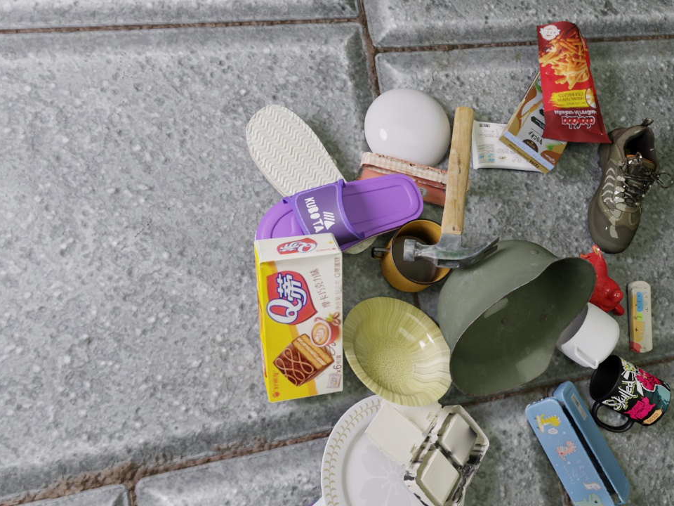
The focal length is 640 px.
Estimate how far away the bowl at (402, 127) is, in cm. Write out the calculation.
Edge pixels: (364, 127), (451, 127)
Actual span parallel to the image plane ≈ 14.3 cm
Apparent span = 451 - 364 = 87 px
Depth = focal length · actual span / apparent span = 640 · 14.3 / 87 = 105.2 cm
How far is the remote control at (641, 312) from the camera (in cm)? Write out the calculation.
Edge pixels: (638, 281), (641, 352)
Actual span parallel to the image plane ≈ 12.5 cm
Apparent span = √((641 - 638)² + (352 - 281)²) = 71 px
Depth = focal length · actual span / apparent span = 640 · 12.5 / 71 = 112.7 cm
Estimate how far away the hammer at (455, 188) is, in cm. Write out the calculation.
Edge pixels: (470, 107), (410, 261)
Actual span parallel to the image plane ≈ 25.4 cm
Apparent span = √((470 - 410)² + (261 - 107)²) = 165 px
Depth = focal length · actual span / apparent span = 640 · 25.4 / 165 = 98.5 cm
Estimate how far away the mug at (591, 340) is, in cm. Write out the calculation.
Edge pixels: (611, 315), (572, 360)
Actual span parallel to the image plane ≈ 9.6 cm
Apparent span = √((611 - 572)² + (360 - 315)²) = 60 px
Depth = focal length · actual span / apparent span = 640 · 9.6 / 60 = 102.4 cm
